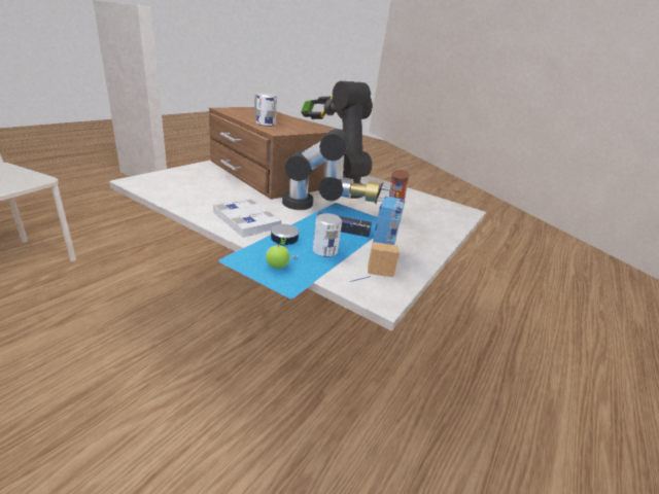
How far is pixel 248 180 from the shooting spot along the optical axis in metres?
1.468

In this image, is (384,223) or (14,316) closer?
(384,223)

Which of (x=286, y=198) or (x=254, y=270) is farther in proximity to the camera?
(x=286, y=198)

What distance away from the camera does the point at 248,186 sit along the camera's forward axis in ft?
4.886

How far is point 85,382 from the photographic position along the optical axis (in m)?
1.359

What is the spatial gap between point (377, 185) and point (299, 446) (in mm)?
935

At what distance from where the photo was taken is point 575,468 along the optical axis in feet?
4.238

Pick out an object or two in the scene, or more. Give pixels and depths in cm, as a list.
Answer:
- box [388, 220]: 102.9 cm
- book [246, 216]: 117.9 cm
- can [326, 235]: 103.3 cm

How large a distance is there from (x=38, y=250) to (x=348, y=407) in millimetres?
1911

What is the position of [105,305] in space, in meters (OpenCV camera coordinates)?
(-1.057, 0.275, 1.730)

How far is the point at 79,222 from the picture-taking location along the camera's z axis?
2.368 metres

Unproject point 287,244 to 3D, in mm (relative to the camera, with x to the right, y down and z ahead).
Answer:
(-125, -8, 1100)

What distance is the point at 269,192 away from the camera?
4.578 ft

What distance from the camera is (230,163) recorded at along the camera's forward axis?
1550 millimetres

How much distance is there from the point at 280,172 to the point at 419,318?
108.0cm

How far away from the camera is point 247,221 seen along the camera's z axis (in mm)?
1148

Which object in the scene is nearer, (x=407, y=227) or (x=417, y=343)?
(x=407, y=227)

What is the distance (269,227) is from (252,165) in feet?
1.211
